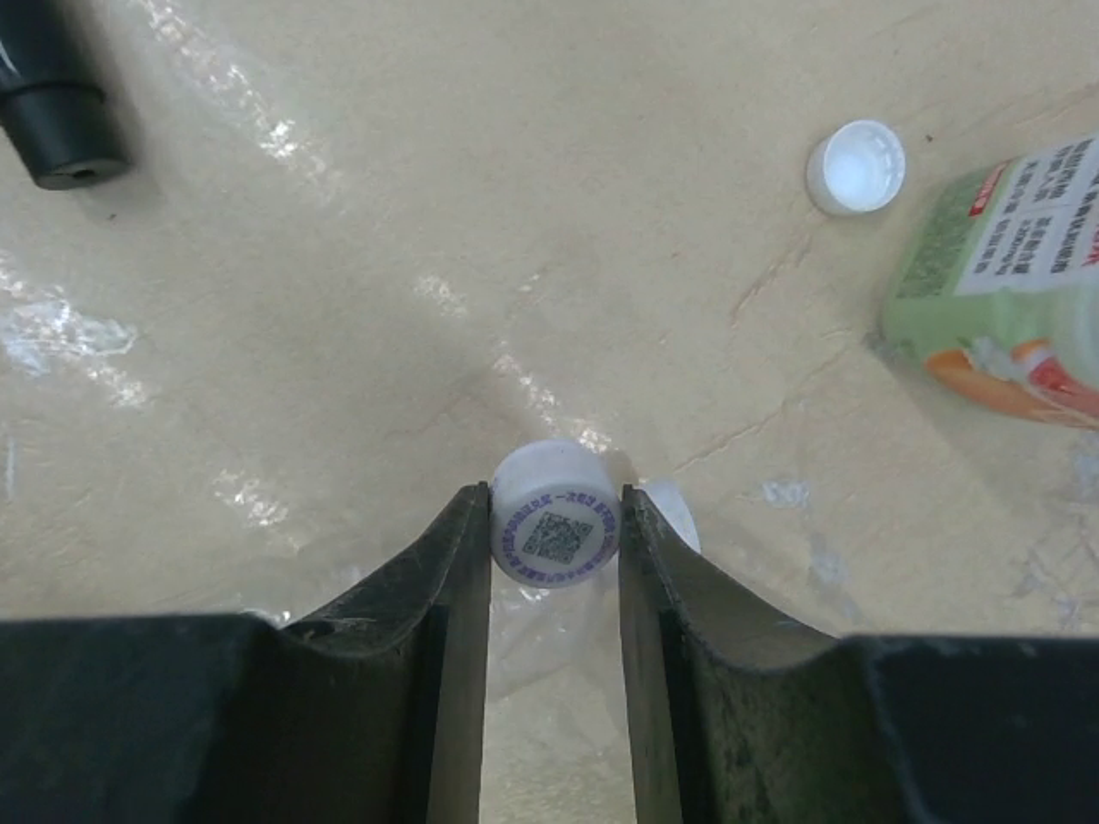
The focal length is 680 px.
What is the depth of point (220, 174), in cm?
21.5
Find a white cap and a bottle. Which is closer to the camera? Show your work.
White cap: at (856, 170), depth ~ 23.5 cm
Bottle: at (993, 292), depth ~ 19.8 cm
Depths: 19.8 < 23.5
Closer: bottle
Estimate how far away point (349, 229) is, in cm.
22.3
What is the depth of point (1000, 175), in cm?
21.6
